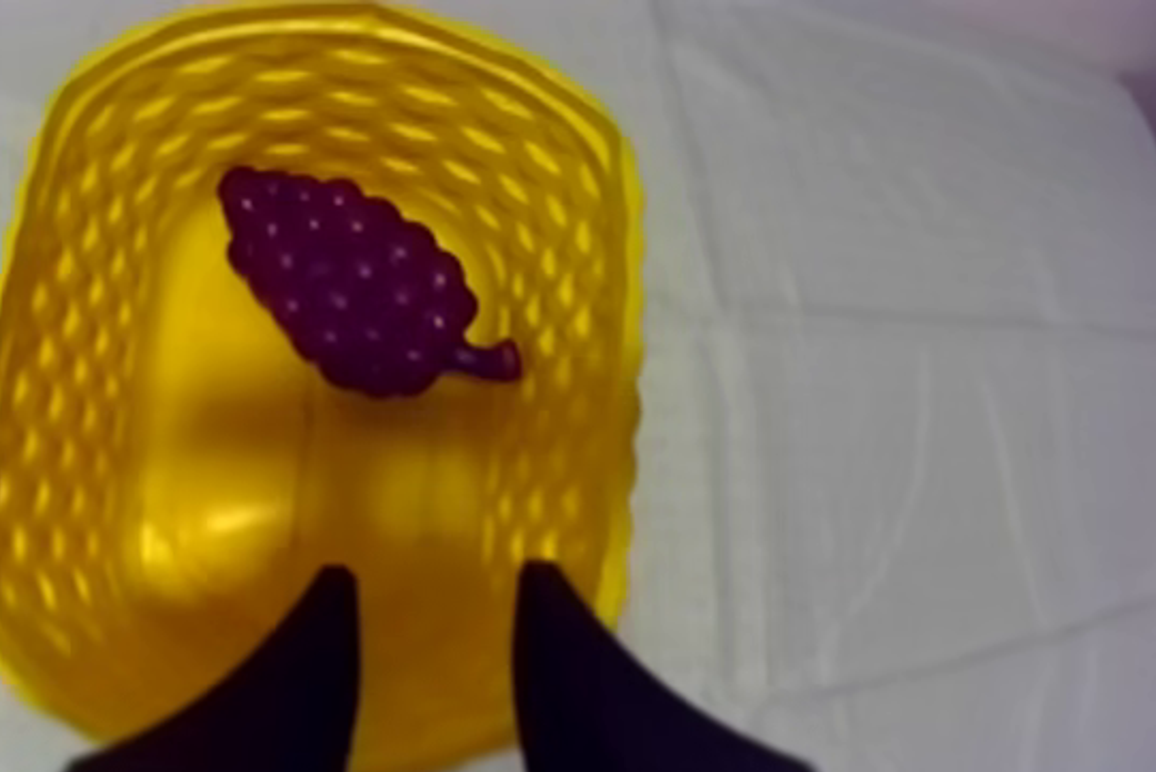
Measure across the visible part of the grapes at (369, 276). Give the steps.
Physical size ≈ 6.4 cm
Endpoints: (288, 339), (427, 232)
Size in pixels = √((427 - 288)² + (339 - 232)²) = 175 px
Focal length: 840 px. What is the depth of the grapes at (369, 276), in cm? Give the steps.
Distance = focal length · physical size / size in pixels = 840 · 6.4 / 175 = 30.7 cm
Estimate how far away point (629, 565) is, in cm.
31.8
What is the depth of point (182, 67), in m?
0.247
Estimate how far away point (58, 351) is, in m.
0.235
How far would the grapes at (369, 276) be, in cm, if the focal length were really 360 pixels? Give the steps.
Distance = focal length · physical size / size in pixels = 360 · 6.4 / 175 = 13.2 cm
